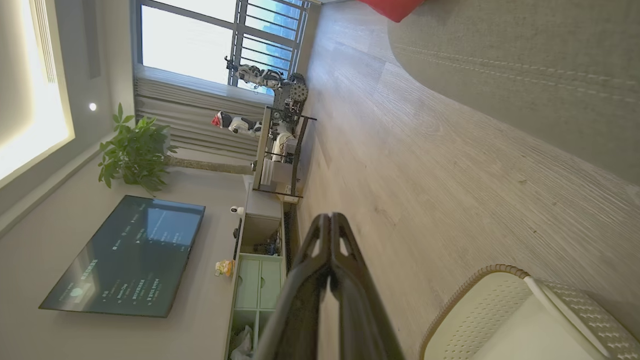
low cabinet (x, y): 260,276
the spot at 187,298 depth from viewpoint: 205 cm
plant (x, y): 134,152
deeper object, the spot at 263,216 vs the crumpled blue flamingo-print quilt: crumpled blue flamingo-print quilt not found
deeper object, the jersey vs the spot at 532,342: no jersey in this image
